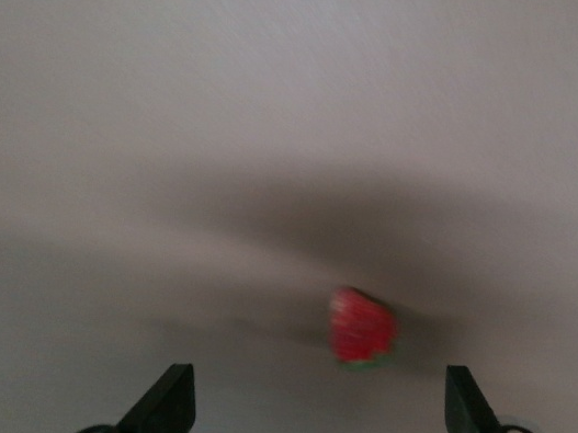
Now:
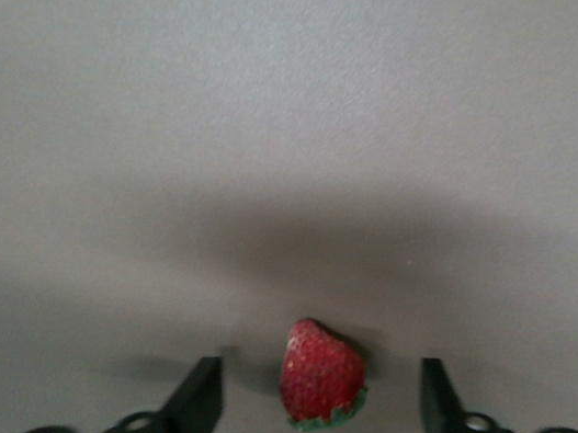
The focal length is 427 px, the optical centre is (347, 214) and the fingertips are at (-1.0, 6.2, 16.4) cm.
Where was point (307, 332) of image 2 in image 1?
[350, 296]
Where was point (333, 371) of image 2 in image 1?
[372, 324]
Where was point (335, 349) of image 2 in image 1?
[372, 308]
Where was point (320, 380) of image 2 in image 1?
[363, 331]
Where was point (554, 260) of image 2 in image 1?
[549, 236]
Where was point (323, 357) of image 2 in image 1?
[364, 314]
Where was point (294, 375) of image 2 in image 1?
[342, 329]
